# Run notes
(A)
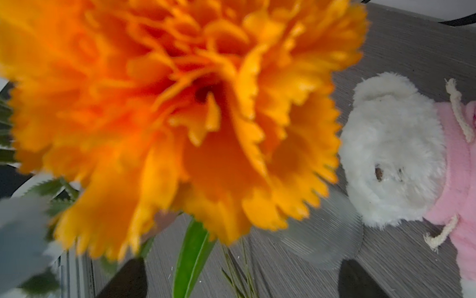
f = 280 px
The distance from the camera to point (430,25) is 36.2 cm.
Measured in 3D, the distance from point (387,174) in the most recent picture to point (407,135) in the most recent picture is 3.7 cm.
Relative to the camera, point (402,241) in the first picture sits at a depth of 30.0 cm.
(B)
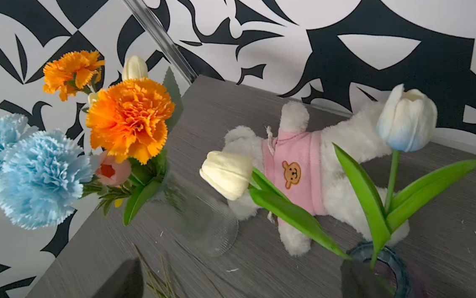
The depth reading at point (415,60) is 36.8 cm.
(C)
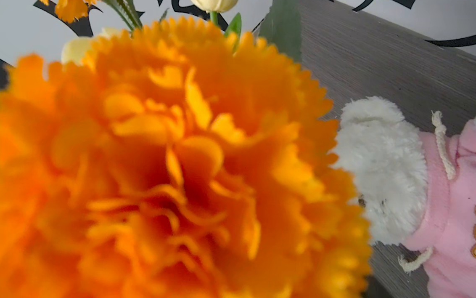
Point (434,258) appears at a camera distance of 24.9 cm.
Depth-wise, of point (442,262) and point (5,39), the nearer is point (442,262).
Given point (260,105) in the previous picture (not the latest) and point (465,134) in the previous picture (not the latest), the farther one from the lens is point (260,105) in the previous picture (not the latest).
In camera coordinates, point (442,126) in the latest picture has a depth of 24.8 cm.
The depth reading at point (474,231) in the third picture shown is 21.7 cm.
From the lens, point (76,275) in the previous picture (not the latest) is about 67.5 cm away.
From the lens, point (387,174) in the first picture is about 23.4 cm away.
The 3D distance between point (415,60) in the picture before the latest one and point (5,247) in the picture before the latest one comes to 92.1 cm.
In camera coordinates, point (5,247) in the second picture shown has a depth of 72.3 cm.
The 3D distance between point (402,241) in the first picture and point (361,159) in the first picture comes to 10.4 cm.
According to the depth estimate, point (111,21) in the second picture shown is 70.0 cm from the camera.
